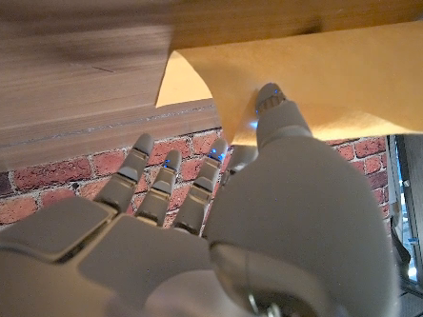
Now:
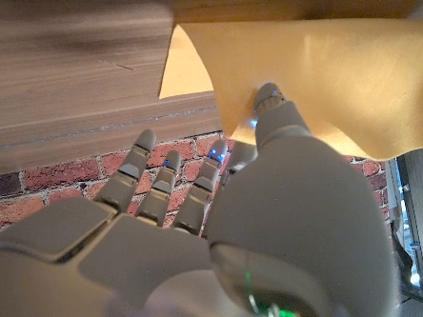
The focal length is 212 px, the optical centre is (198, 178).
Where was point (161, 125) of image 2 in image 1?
[154, 124]
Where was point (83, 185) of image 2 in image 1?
[75, 185]
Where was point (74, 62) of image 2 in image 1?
[43, 66]
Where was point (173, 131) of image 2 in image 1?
[168, 130]
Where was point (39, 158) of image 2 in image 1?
[27, 159]
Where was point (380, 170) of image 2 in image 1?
[382, 168]
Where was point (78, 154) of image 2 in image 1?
[69, 154]
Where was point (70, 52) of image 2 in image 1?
[35, 56]
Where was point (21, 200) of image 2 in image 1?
[12, 200]
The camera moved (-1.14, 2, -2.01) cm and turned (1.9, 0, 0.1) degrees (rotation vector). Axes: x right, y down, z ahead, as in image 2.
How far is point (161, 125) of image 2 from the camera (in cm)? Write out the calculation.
Same point in image 1: (154, 124)
Lens distortion: small
With the camera's turn undone = (154, 124) rotated by (-1.9, 0, -0.1) degrees = (154, 132)
Parallax in x = 154 − 161 = -7 px, too small to triangulate
Estimated depth ≈ 46.3 cm
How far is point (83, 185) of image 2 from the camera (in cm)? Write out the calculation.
Same point in image 1: (75, 185)
Lens distortion: small
With the camera's turn undone = (75, 185) rotated by (-1.9, 0, -0.1) degrees = (75, 192)
Parallax in x = 75 − 83 = -8 px, too small to triangulate
Estimated depth ≈ 62.9 cm
